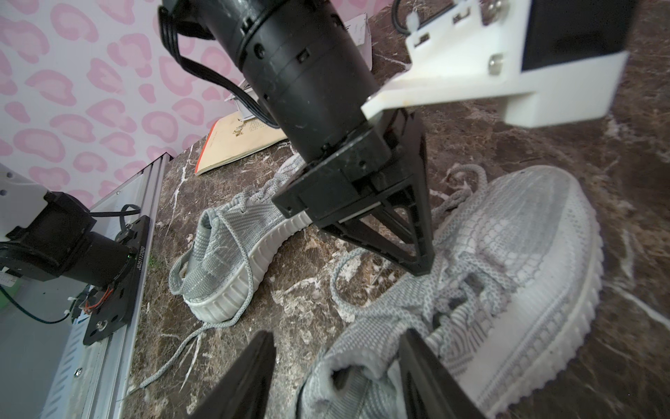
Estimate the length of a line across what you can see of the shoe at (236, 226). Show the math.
Actual size ~ 7.8 cm
Endpoints: (211, 208), (273, 255)
Size in the image = sqrt((273 - 211)**2 + (255 - 208)**2) = 78 px
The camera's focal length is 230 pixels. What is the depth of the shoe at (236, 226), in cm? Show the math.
Depth = focal length * actual size / size in the image = 230 * 7.8 / 78 = 23.0 cm
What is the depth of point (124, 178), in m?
0.592
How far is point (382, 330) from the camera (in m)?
0.130
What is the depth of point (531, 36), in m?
0.079
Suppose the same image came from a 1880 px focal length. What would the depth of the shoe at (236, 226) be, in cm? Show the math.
Depth = focal length * actual size / size in the image = 1880 * 7.8 / 78 = 188.0 cm
